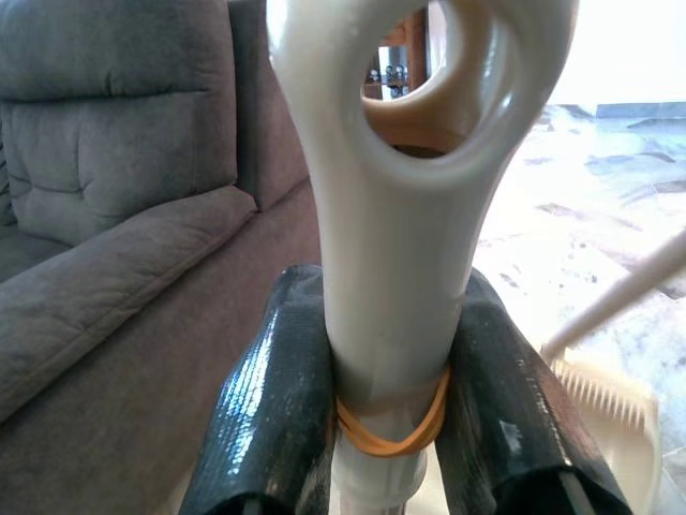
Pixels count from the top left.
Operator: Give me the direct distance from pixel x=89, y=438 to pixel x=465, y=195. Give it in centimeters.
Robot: 71.0 centimeters
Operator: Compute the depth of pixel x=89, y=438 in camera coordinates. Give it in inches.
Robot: 24.0 inches
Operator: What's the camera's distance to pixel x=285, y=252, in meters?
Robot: 0.938 meters
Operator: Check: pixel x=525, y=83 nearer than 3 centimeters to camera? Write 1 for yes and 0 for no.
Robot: 0
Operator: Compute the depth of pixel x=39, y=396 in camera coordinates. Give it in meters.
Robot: 0.544 meters
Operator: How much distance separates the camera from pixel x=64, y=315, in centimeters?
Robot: 57.8 centimeters
